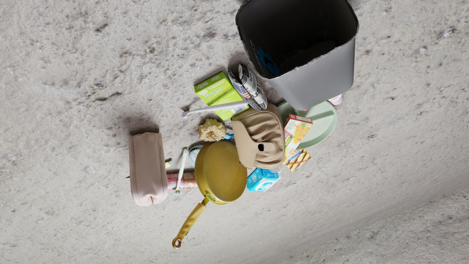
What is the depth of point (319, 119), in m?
1.02
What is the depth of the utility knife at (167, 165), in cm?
110.9
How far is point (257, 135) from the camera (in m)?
0.92
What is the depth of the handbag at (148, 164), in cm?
97.4
